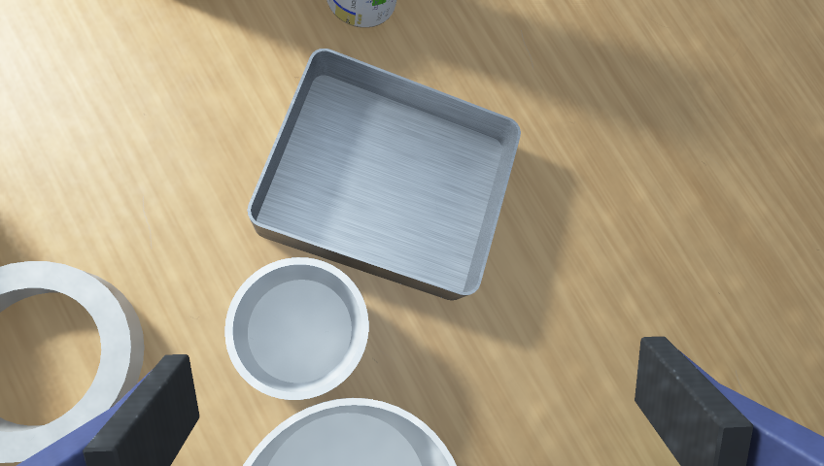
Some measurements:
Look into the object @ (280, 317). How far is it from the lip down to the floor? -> About 4.7 cm.
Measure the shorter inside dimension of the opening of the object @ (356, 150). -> About 12.5 cm.
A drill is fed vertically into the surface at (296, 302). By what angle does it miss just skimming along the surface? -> About 90°.
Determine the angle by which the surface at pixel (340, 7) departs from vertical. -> About 0°.
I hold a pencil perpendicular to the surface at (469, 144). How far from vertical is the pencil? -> About 0°.
